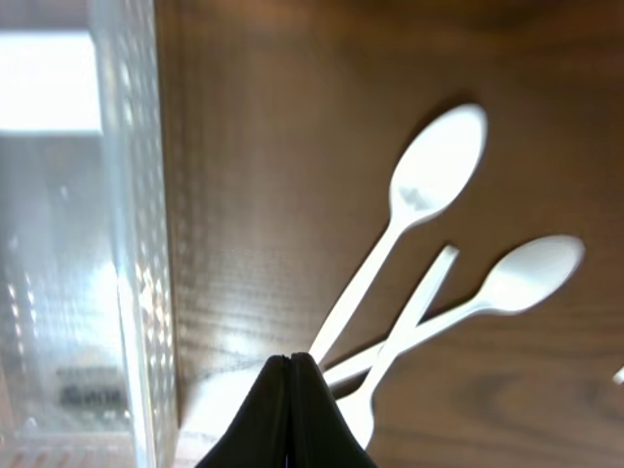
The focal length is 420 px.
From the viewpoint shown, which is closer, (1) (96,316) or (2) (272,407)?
(2) (272,407)

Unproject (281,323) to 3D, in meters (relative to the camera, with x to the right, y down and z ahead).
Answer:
(-0.019, 0.053, 0.251)

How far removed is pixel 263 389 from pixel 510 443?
28.0cm

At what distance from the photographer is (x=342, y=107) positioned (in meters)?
0.221

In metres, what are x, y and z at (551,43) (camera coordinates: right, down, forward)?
(0.124, -0.098, 0.223)

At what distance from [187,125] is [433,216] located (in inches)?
5.64

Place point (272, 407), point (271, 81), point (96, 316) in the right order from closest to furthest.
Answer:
1. point (272, 407)
2. point (271, 81)
3. point (96, 316)

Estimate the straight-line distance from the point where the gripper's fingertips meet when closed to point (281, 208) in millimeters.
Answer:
146

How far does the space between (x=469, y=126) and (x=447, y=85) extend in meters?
0.025

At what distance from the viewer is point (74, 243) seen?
0.222 m

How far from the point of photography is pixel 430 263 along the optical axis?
250mm

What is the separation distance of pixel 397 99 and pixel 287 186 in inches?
2.88

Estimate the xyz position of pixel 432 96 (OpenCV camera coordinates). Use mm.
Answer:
(63, -72, 224)

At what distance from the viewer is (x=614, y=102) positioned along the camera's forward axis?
23.5 centimetres

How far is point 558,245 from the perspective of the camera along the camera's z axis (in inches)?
9.99

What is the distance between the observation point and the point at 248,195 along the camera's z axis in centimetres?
22.9

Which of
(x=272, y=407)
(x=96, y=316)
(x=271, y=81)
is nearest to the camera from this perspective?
(x=272, y=407)

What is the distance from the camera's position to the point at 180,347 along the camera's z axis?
24.9 centimetres

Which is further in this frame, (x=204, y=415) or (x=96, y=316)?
(x=204, y=415)

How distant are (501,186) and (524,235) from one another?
0.034m

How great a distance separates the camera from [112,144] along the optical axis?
0.210 metres

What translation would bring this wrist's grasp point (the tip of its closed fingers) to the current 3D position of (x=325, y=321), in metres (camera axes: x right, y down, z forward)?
(0.014, 0.018, 0.159)

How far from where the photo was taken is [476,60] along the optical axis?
8.73 inches

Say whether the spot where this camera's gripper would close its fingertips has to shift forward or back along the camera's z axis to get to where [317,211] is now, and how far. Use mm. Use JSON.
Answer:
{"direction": "forward", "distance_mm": 140}

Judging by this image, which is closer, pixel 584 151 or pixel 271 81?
pixel 271 81

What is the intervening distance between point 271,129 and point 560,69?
6.12 inches

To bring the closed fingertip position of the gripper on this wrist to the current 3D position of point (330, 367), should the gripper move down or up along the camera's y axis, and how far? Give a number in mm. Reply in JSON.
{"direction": "down", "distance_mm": 48}
